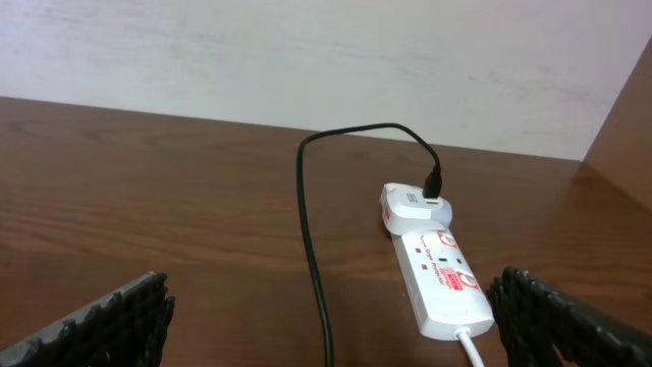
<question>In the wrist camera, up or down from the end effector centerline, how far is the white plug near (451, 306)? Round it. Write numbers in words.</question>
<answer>down by thirteen centimetres</answer>
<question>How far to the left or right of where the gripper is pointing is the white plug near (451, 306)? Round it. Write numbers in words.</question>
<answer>right by eleven centimetres</answer>
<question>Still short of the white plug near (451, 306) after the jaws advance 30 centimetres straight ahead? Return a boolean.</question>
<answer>false</answer>
